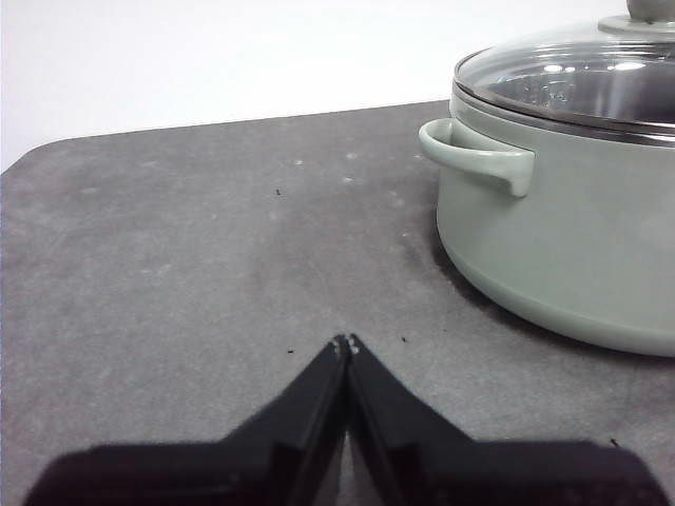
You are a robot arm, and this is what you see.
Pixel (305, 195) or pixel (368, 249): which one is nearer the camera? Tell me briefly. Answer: Of pixel (305, 195) and pixel (368, 249), the camera is closer to pixel (368, 249).
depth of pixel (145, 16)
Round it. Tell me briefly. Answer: Along the camera's viewing axis, pixel (145, 16) is 0.66m out.
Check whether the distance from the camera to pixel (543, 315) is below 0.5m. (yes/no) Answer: Yes.
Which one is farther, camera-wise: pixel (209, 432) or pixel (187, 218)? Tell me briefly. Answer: Of pixel (209, 432) and pixel (187, 218), the one farther from the camera is pixel (187, 218).
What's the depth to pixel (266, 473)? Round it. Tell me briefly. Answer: The z-distance from the camera to pixel (266, 473) is 0.05m.
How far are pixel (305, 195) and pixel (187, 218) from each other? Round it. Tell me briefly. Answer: The direct distance between pixel (305, 195) and pixel (187, 218) works out to 0.12m.
